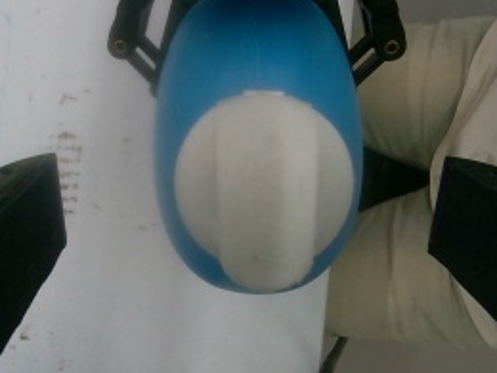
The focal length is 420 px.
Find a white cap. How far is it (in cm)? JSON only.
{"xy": [264, 169], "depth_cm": 7.3}
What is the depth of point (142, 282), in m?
0.359
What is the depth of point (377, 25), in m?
0.136
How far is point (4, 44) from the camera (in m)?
0.372
